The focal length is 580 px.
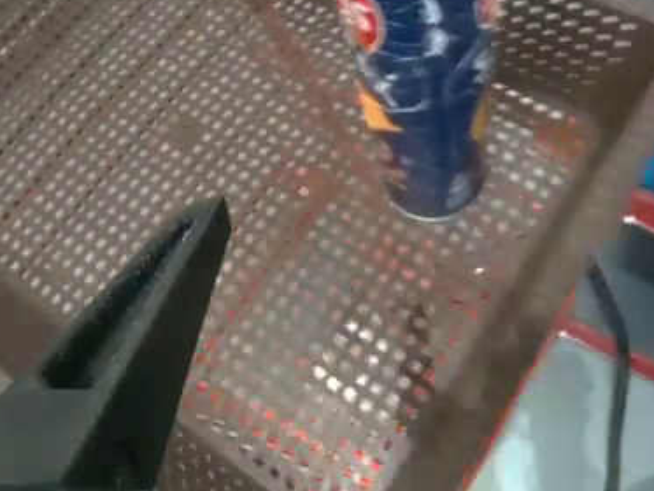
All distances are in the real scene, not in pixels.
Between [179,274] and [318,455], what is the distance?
24.1 centimetres

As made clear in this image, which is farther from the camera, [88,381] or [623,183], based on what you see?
[623,183]

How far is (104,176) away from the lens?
428 millimetres

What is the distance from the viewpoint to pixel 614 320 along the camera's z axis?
0.92 meters

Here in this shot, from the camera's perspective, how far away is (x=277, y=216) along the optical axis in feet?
1.26

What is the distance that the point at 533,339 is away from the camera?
0.803 ft

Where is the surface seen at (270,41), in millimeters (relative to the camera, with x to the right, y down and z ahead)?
(-38, -147, 431)

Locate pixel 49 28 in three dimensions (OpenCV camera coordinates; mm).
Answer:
(-211, -167, 483)

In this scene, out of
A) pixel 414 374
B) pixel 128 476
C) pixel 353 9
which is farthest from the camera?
pixel 414 374

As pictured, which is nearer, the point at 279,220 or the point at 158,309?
the point at 158,309

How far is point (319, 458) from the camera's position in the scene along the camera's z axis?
1.041 feet

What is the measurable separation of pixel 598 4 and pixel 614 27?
15 mm

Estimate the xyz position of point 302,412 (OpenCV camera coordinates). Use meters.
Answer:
(-0.013, 0.095, 0.330)

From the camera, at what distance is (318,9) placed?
420 millimetres

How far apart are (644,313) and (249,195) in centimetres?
78.6

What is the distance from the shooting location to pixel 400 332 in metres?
0.34

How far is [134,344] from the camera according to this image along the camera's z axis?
9.0 cm

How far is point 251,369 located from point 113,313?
25.9 centimetres

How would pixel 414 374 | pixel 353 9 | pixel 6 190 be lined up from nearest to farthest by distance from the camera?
pixel 353 9
pixel 414 374
pixel 6 190

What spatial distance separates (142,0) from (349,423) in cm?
35.8

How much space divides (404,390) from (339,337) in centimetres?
4.9

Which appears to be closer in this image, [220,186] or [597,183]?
[597,183]

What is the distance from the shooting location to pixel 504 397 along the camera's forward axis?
241mm
